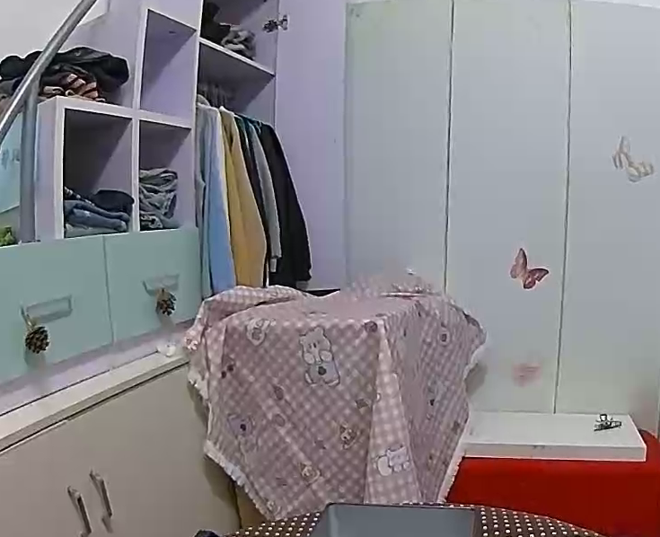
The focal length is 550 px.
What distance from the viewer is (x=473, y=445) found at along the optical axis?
5.045 ft

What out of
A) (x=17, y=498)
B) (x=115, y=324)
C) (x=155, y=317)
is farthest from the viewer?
(x=155, y=317)

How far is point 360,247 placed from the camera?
192.3 centimetres

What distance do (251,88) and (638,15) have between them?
1.347 metres

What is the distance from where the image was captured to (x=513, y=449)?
1495 millimetres

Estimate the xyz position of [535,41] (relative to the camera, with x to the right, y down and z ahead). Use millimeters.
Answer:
(636, -793, 1675)

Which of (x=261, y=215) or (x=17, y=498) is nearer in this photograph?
(x=17, y=498)

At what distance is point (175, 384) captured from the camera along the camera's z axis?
120.9cm

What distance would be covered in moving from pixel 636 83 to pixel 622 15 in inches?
10.09

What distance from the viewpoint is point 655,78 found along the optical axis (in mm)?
1539

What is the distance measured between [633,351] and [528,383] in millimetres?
378

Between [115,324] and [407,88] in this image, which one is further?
[407,88]

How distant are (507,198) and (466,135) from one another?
25.6 cm

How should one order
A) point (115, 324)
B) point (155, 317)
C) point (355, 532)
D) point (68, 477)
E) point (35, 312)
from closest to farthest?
point (355, 532)
point (68, 477)
point (35, 312)
point (115, 324)
point (155, 317)

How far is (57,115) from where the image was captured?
1.016 meters

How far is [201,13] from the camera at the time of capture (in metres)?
1.454

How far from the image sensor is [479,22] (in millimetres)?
1737

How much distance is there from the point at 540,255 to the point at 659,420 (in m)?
0.709

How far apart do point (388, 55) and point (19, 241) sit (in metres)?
1.337

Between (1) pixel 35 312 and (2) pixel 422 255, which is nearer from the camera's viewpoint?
(1) pixel 35 312

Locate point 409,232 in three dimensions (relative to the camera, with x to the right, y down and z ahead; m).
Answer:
(0.265, -0.124, 1.862)

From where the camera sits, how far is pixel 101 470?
948 mm

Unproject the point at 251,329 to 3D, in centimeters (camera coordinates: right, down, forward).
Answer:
(-18.2, 13.4, 127.5)
